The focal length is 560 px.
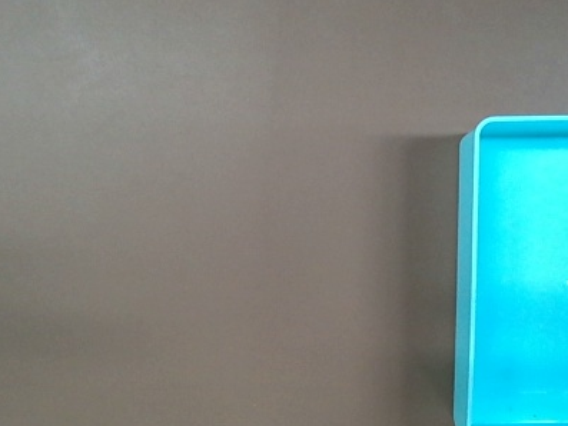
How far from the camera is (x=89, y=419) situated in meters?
0.596

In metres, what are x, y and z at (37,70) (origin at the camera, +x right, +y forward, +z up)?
(-0.236, 0.564, 0.136)

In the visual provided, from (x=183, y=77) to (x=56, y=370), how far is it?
1.090 ft

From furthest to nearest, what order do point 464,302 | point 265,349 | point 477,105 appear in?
point 265,349 > point 477,105 > point 464,302

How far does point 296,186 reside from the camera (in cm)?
54.8

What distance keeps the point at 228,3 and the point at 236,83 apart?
0.074 meters

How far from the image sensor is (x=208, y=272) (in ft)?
1.857

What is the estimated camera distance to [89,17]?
21.81 inches

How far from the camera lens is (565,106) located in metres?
0.514

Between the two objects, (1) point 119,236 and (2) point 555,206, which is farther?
(1) point 119,236

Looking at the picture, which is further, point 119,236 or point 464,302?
point 119,236

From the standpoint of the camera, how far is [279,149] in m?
0.547

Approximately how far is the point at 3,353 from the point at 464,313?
18.69 inches

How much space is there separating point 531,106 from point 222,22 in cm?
30.5

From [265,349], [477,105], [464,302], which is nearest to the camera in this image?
[464,302]

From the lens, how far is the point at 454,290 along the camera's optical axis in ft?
1.776

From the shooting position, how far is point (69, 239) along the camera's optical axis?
578mm

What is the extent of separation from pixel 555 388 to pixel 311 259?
287 millimetres

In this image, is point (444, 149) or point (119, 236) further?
point (119, 236)

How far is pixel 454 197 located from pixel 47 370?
0.457 metres

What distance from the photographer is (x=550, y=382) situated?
539 mm

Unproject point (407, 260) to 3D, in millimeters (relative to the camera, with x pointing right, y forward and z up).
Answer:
(123, 544, -48)

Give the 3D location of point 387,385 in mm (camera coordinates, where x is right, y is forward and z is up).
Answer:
(107, 558, -179)
